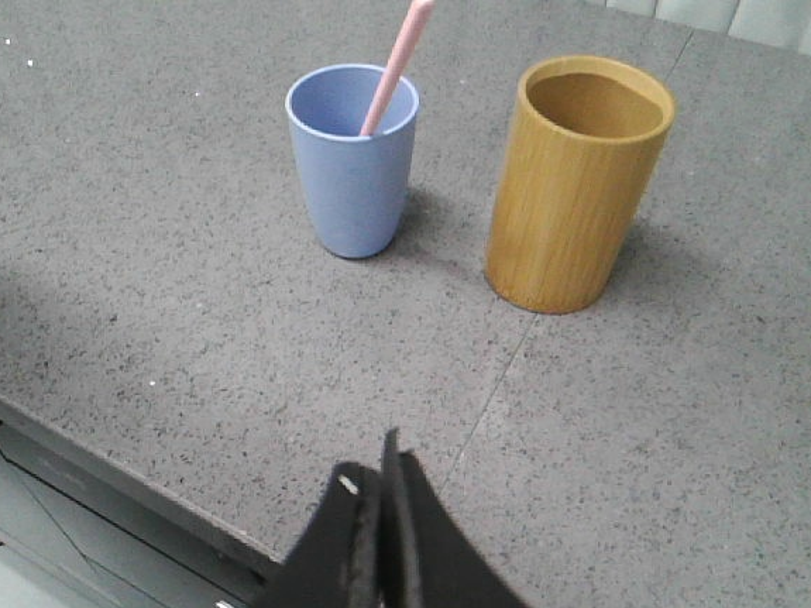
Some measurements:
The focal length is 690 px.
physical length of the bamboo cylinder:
0.149 m
